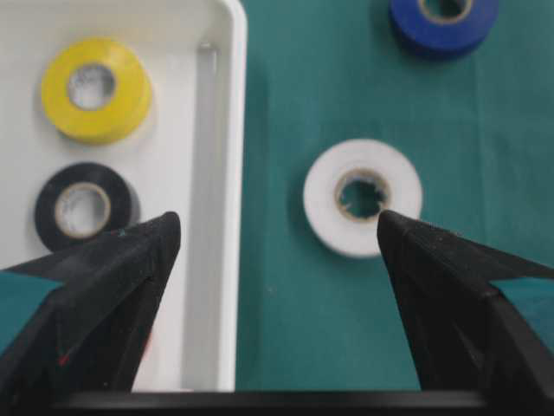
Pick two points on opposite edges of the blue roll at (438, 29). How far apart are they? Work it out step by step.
Real size ~ 6.4 cm
Edge pixels: (395, 29), (490, 29)
Size in the image = 490 - 395 = 95 px
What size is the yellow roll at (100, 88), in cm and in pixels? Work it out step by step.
Real size ~ 7.3 cm
Edge pixels: (56, 126), (136, 58)
Size in the image = sqrt((136 - 56)**2 + (126 - 58)**2) = 105 px
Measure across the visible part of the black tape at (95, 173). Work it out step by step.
Real size ~ 6.5 cm
Edge pixels: (34, 220), (126, 185)
Size in the image = sqrt((126 - 34)**2 + (220 - 185)**2) = 98 px
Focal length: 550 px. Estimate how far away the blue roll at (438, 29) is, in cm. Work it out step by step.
Depth = focal length * real size / size in the image = 550 * 6.4 / 95 = 37.1 cm
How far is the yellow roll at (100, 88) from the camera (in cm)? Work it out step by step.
Depth = focal length * real size / size in the image = 550 * 7.3 / 105 = 38.2 cm
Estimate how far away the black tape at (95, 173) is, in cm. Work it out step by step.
Depth = focal length * real size / size in the image = 550 * 6.5 / 98 = 36.5 cm
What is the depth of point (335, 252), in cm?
37.0
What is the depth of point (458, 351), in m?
0.126
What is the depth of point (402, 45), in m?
0.395
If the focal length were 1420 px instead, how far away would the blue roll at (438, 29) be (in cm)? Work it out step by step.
Depth = focal length * real size / size in the image = 1420 * 6.4 / 95 = 95.7 cm
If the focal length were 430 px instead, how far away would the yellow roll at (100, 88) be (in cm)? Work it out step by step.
Depth = focal length * real size / size in the image = 430 * 7.3 / 105 = 29.9 cm
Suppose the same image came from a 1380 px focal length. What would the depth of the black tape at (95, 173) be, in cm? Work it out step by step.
Depth = focal length * real size / size in the image = 1380 * 6.5 / 98 = 91.5 cm
